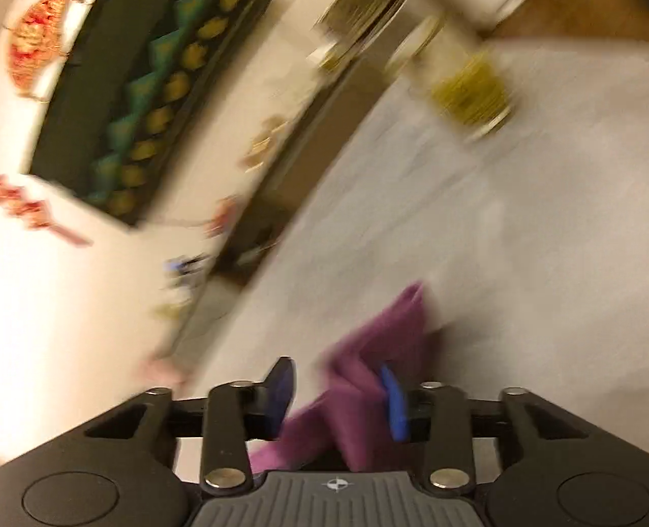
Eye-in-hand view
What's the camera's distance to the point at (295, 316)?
41.8 cm
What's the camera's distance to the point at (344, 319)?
32.2 cm
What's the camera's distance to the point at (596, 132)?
17.1 cm
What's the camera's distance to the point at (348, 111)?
151.0 cm
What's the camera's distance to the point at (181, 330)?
185.1 cm
